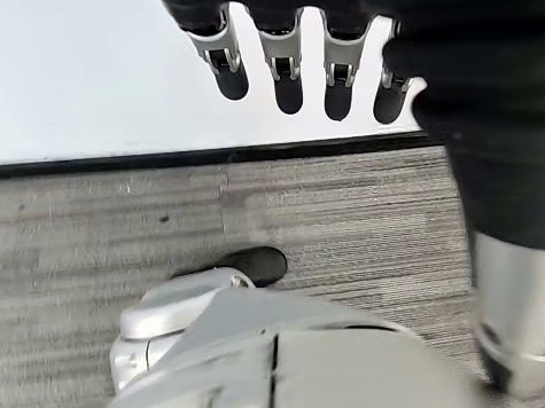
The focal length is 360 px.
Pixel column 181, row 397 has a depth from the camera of 93 mm.
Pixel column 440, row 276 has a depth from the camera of 597 mm.
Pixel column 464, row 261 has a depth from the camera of 602 mm.
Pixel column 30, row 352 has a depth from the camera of 573 mm.
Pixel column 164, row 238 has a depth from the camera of 605 mm.
